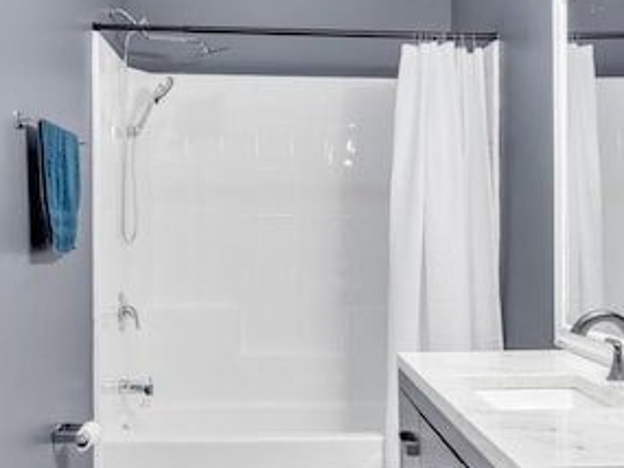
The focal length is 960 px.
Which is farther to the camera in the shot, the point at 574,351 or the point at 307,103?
the point at 307,103

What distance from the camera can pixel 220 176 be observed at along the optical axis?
406 cm

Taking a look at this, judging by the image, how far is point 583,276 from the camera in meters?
2.39

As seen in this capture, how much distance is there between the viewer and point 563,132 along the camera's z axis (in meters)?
2.51

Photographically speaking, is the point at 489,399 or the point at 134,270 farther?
the point at 134,270

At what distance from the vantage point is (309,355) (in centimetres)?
406

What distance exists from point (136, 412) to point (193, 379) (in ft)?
1.01

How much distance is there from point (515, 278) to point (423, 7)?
146 cm

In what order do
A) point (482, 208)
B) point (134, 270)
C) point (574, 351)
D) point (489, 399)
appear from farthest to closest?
point (134, 270) > point (482, 208) > point (574, 351) > point (489, 399)

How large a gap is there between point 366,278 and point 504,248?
97 cm

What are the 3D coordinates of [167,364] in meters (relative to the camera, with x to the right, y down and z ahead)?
(-0.60, 0.54, 4.03)

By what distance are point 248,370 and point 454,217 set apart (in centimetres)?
131

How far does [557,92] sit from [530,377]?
2.73ft

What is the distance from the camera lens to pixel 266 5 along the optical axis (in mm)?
3976

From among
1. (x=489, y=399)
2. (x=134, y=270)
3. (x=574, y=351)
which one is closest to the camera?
(x=489, y=399)

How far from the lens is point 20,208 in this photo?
94.2 inches

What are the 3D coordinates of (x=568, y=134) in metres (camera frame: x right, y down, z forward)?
(0.67, -0.26, 2.48)

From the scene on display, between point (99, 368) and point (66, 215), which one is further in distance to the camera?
point (99, 368)

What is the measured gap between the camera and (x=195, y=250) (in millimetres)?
4048

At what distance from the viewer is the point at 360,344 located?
4.07 m

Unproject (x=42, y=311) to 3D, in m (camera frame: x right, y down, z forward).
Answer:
(-0.72, 0.21, 2.62)

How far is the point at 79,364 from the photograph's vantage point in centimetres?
312

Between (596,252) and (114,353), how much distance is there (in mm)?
1963
